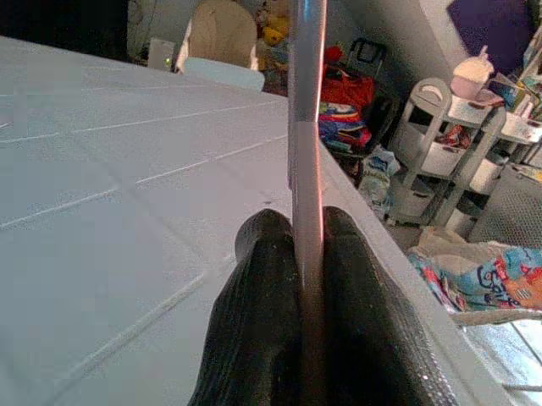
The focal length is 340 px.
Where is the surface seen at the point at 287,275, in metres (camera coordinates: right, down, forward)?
(0.003, 0.015, 0.067)

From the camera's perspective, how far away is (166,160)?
0.334m

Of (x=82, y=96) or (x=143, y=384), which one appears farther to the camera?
(x=82, y=96)

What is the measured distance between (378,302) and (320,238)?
0.020 metres

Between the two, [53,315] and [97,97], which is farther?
[97,97]

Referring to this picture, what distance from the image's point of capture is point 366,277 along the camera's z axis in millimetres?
66

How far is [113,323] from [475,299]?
139.0 cm

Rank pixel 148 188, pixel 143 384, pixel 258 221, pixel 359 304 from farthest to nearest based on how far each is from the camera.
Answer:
pixel 148 188 → pixel 143 384 → pixel 258 221 → pixel 359 304

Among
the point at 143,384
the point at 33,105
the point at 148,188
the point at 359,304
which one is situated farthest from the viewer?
the point at 33,105

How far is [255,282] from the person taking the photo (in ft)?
0.214

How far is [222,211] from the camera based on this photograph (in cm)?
28.1

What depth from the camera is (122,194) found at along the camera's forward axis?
265 mm

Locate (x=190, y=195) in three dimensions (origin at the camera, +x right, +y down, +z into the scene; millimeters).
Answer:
(-68, -2, 288)

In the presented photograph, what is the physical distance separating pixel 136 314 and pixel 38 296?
0.048 m

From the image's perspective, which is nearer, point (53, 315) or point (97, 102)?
point (53, 315)

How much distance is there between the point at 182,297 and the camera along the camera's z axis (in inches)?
7.59

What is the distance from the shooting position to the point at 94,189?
0.260 metres

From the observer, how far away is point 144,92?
503 millimetres

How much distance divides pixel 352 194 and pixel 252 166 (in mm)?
116

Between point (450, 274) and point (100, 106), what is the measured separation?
52.19 inches

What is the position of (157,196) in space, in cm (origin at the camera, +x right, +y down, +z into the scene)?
(-9.1, -0.1, 27.4)

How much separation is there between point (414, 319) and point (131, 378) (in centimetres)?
13.2

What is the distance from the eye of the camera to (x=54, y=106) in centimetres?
37.9
